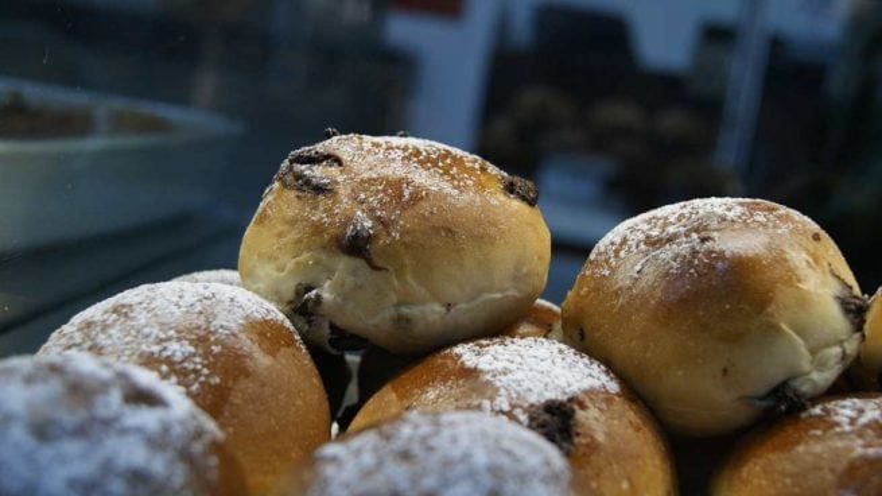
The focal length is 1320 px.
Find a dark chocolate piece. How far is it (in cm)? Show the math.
Pixel: (554, 422)
Edges: (539, 405), (571, 450)
Size in the image = sqrt((571 - 539)^2 + (450 - 405)^2) = 55 px
True size ≈ 1.5 cm
Depth = focal length * true size / size in the image = 1320 * 1.5 / 55 = 36.0 cm
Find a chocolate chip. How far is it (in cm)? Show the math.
Pixel: (358, 239)
Edges: (356, 212), (370, 267)
Size in the image = sqrt((370 - 356)^2 + (267 - 212)^2) = 57 px
True size ≈ 1.7 cm
Depth = focal length * true size / size in the image = 1320 * 1.7 / 57 = 39.4 cm
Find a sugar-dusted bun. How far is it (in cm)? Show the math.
Pixel: (395, 243)
Edges: (244, 237), (548, 251)
Size in the image = sqrt((548 - 244)^2 + (251 - 237)^2) = 304 px
True size ≈ 9.1 cm
Depth = focal length * true size / size in the image = 1320 * 9.1 / 304 = 39.5 cm
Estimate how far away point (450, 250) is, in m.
0.385
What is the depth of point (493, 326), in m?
0.398
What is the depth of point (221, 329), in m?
0.360
